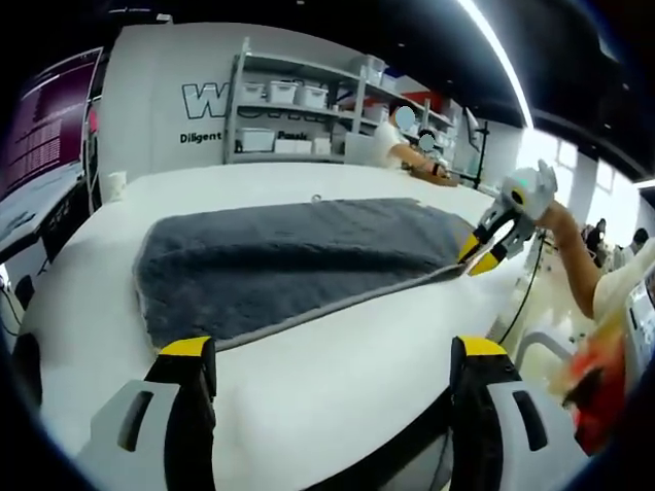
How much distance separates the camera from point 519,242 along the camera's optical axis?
22.6 centimetres

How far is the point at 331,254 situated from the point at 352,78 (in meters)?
2.889

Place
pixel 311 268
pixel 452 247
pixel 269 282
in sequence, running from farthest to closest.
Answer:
pixel 452 247 → pixel 311 268 → pixel 269 282

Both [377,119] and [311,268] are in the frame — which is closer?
[311,268]

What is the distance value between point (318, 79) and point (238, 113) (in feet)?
3.984

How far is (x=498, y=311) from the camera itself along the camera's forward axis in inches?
8.46

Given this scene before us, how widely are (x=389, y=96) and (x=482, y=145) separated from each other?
1705 millimetres

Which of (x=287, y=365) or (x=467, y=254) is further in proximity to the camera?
(x=467, y=254)

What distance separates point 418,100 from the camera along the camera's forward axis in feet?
11.573

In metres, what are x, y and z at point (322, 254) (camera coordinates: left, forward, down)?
(0.006, 0.261, 0.011)

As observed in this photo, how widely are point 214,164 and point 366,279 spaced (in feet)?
8.998

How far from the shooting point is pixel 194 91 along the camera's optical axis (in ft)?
5.624

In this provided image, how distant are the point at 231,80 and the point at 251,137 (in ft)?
2.960

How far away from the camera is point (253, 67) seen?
1.809m

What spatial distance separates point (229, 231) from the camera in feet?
1.033

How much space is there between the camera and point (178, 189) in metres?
0.538

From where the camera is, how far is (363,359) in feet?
0.518

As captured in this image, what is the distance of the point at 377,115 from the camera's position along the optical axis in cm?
265.4

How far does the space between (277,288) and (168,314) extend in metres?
0.115

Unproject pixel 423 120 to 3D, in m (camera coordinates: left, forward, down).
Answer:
(-1.639, 3.042, -2.139)

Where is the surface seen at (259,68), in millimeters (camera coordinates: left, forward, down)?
(832, 1877, -2112)

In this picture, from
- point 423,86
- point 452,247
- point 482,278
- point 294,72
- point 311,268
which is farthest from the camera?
point 423,86

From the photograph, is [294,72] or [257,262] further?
[294,72]
